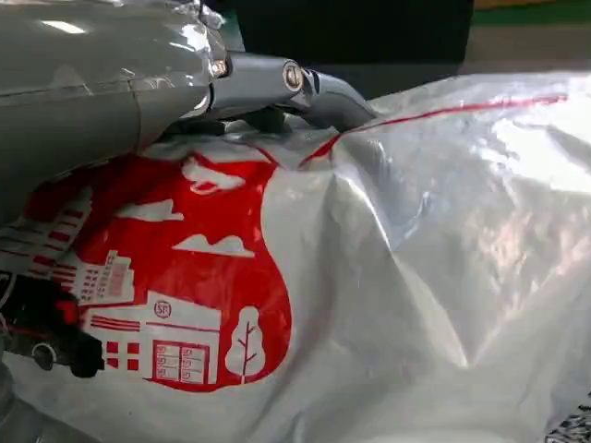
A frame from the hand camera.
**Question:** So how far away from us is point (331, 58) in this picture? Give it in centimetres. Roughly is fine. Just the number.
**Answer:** 23

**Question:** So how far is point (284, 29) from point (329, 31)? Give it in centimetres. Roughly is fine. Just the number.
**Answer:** 3

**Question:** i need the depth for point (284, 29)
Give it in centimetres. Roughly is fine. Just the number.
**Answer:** 23

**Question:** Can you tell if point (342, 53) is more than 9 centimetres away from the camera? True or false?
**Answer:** True.

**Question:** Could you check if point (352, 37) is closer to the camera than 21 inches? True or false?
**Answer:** True.

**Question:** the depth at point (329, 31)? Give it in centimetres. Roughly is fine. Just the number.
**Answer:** 22

